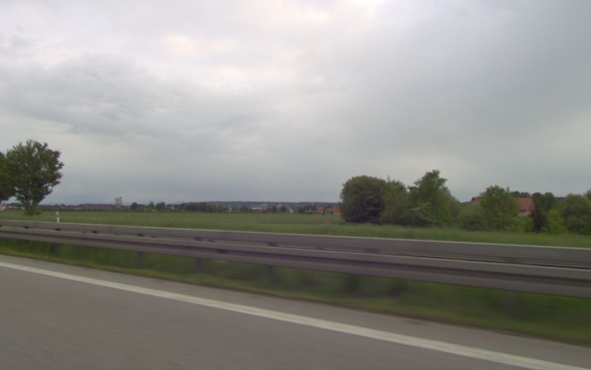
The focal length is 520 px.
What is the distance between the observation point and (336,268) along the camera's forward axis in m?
7.68

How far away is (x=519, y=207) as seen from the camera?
265ft

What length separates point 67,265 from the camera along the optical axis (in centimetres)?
1170

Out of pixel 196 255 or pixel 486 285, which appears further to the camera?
pixel 196 255

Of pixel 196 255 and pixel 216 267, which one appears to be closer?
pixel 196 255

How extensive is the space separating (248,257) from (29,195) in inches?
2624

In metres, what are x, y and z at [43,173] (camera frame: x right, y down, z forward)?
(-31.36, -1.39, 62.68)

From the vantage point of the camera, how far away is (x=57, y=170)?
64968mm

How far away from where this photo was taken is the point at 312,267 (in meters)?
7.97

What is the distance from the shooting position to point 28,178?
61.2m

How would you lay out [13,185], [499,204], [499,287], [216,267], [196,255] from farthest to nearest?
1. [499,204]
2. [13,185]
3. [216,267]
4. [196,255]
5. [499,287]

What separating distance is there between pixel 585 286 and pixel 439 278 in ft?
5.31

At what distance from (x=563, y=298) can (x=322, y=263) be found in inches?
127

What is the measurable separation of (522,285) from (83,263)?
9365 millimetres

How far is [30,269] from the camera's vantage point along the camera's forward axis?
36.6ft

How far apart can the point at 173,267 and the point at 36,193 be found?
61.2 meters

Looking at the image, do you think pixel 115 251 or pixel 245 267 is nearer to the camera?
pixel 245 267

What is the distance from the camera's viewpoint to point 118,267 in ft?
36.9

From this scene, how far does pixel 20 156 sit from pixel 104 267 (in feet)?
197

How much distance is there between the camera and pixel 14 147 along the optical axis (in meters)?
63.3

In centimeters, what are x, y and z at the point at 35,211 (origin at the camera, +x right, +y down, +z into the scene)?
(-3270, 323, 6333)

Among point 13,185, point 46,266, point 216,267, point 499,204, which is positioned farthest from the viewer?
point 499,204

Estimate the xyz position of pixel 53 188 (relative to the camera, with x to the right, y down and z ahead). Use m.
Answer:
(-30.80, 0.45, 64.22)
